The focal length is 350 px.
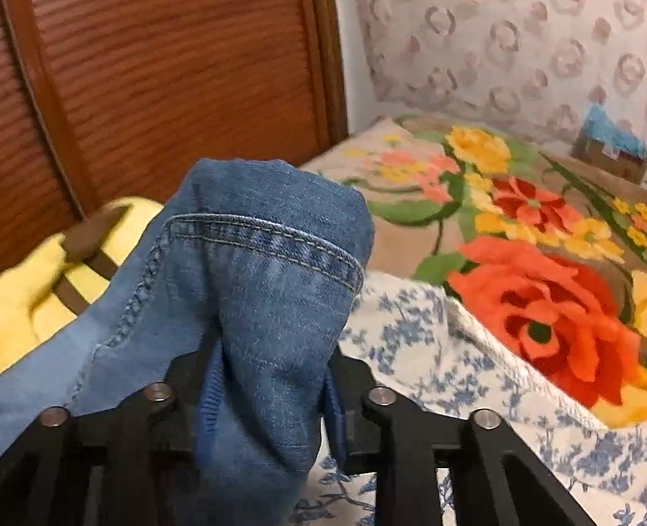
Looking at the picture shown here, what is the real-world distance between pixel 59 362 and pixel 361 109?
2.10 meters

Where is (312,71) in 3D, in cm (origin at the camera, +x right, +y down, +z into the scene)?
(-1.7, -52.4, 87.6)

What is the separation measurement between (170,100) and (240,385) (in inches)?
25.66

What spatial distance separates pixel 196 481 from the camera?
3.53 inches

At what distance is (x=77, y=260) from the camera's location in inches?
13.69

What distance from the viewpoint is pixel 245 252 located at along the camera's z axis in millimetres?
96

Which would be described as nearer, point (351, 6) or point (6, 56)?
point (6, 56)

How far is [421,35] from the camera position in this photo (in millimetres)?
1462

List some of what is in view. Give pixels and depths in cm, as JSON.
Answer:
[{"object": "blue-flowered quilt", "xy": [452, 358], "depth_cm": 46.3}, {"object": "jeans", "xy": [274, 313], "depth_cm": 9.3}, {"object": "bright floral blanket", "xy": [537, 285], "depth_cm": 56.8}]

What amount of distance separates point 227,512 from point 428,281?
21.48 inches

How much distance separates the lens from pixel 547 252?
629 millimetres

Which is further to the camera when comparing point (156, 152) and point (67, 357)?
point (156, 152)

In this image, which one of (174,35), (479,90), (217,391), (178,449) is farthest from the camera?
(479,90)

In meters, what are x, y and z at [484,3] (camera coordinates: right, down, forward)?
(0.796, -1.136, 1.169)

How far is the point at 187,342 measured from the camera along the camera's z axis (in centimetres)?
12.4

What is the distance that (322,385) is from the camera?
0.316ft

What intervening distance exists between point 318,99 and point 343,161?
0.24 meters

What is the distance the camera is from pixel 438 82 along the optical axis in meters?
1.58
